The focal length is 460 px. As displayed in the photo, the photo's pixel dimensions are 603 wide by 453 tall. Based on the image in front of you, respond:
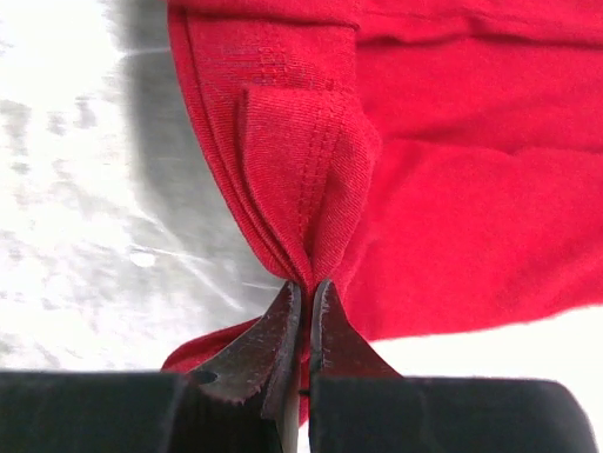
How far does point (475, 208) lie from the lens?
243mm

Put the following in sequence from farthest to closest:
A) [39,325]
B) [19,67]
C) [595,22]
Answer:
[595,22]
[39,325]
[19,67]

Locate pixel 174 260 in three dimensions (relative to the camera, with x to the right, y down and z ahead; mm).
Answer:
(-59, 16, 221)

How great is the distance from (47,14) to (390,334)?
0.21 meters

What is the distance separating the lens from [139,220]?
21.3cm

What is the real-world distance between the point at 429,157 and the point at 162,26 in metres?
0.14

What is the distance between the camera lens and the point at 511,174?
0.24m

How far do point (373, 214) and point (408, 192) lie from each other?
21mm

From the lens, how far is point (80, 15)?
19.1 cm

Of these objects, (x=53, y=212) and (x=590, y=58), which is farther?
(x=590, y=58)

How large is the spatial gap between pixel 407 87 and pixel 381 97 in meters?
0.01

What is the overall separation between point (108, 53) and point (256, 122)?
9.3 centimetres

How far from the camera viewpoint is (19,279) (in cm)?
20.7

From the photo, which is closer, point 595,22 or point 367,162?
point 367,162

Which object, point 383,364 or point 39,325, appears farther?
point 39,325

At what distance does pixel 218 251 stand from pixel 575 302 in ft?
0.70

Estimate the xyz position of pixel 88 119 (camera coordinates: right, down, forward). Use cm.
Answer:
(-8.9, -4.5, 20.0)

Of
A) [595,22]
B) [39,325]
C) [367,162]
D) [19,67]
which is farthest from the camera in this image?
[595,22]

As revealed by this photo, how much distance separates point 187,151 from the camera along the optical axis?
21.1cm

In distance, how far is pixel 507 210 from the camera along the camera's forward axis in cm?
24.7

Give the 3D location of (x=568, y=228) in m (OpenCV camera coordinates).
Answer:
(0.154, 0.001, 0.258)

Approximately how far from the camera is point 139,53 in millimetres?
198

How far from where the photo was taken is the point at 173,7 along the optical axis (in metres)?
0.15
